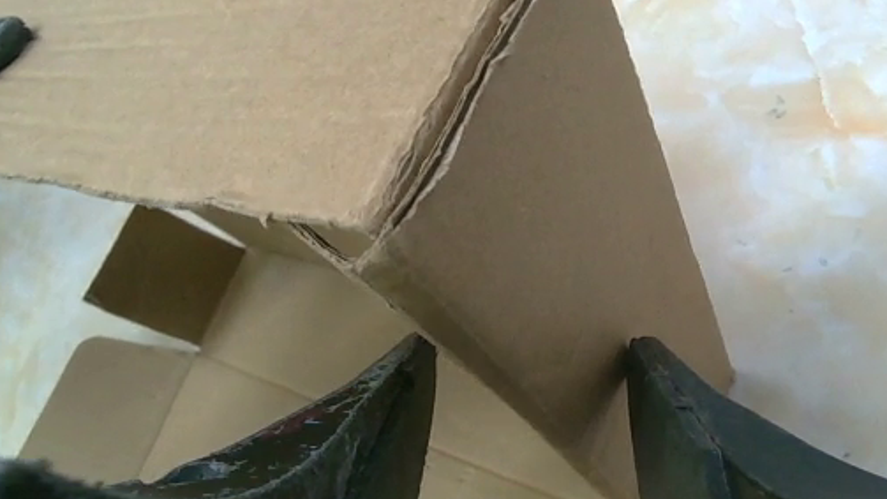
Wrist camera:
Question: Do we move right or left to line up with the cardboard near [402, 94]?
Answer: left

